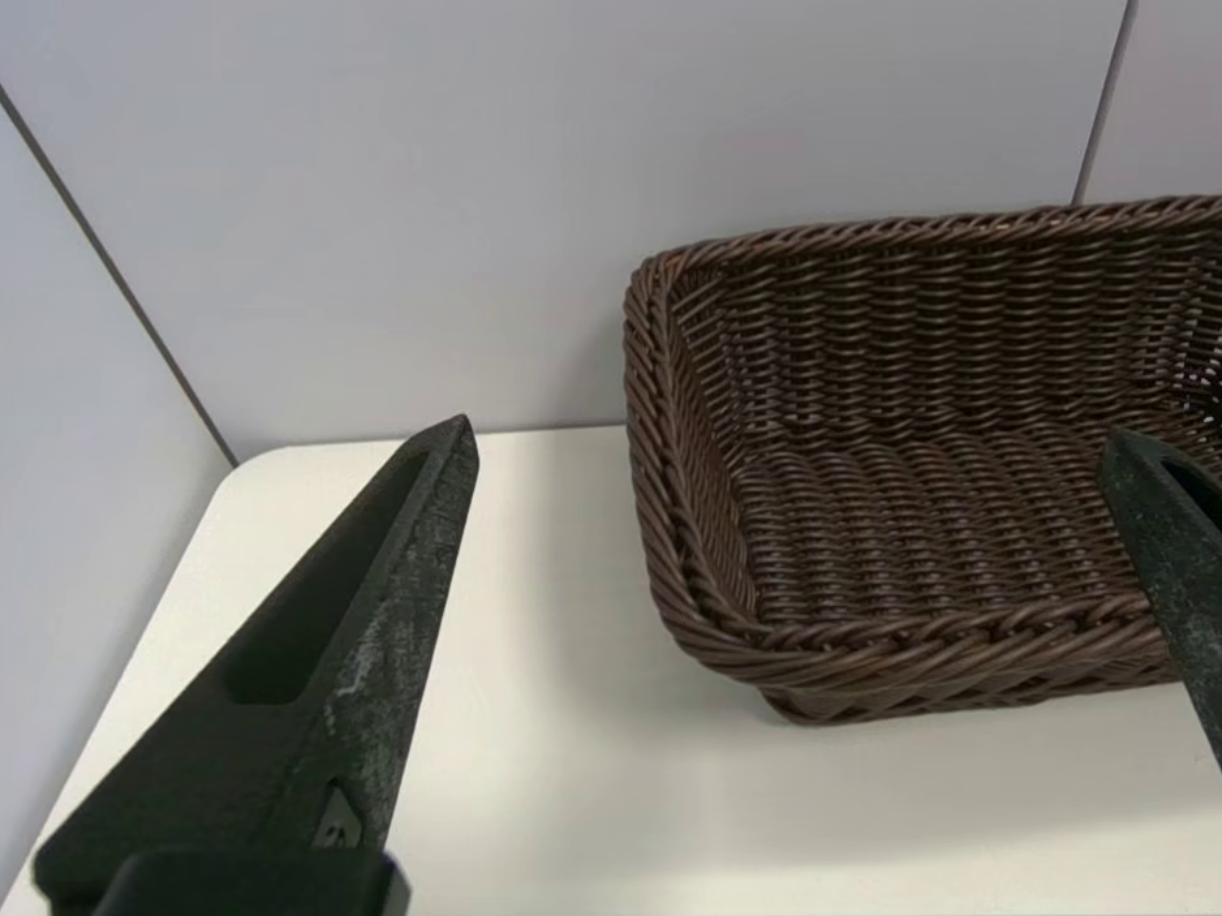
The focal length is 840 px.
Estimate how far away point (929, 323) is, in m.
0.36
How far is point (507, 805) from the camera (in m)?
0.29
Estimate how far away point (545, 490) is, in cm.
39.9
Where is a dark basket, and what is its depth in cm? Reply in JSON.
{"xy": [893, 369], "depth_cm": 37.1}
